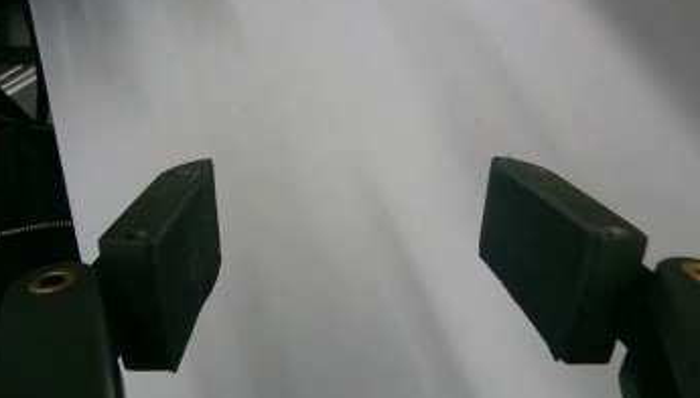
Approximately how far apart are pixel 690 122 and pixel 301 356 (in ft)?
0.634

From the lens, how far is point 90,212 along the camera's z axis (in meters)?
0.241

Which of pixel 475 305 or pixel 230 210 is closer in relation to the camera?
pixel 475 305

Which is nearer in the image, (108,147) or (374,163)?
(374,163)

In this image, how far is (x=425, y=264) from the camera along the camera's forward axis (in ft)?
0.644

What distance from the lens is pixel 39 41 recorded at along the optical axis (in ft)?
0.962

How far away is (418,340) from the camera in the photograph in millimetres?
187

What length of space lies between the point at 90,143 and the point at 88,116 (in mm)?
19

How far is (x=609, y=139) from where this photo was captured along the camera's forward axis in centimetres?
19.8

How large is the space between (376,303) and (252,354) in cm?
6.1

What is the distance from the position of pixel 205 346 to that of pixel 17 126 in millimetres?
254

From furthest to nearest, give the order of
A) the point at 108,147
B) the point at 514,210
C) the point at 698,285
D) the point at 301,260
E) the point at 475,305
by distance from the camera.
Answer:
the point at 108,147 > the point at 301,260 > the point at 475,305 > the point at 514,210 > the point at 698,285

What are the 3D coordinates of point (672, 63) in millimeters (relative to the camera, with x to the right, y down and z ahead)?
(142, -60, 203)

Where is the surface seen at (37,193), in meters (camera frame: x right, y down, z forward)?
(-0.223, -0.004, 0.298)

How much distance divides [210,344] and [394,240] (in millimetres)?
99

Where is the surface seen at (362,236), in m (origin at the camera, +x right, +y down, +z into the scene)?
(0.005, 0.017, 0.206)

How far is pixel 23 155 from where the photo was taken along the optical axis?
31.3 centimetres

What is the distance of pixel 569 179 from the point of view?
0.197m

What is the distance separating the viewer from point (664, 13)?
0.211 meters

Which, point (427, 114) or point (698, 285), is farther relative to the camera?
point (427, 114)

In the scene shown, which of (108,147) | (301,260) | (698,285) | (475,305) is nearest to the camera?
(698,285)

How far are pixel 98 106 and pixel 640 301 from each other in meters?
0.288

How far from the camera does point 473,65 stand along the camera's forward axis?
222mm
